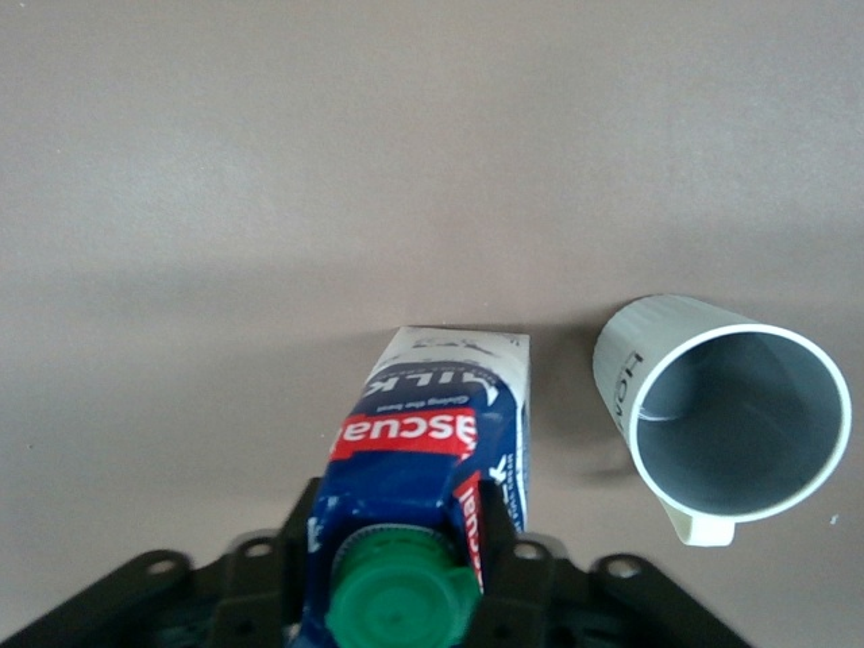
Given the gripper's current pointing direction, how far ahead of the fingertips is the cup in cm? 10.5 cm.
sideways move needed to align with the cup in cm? Right by 16.2 cm.
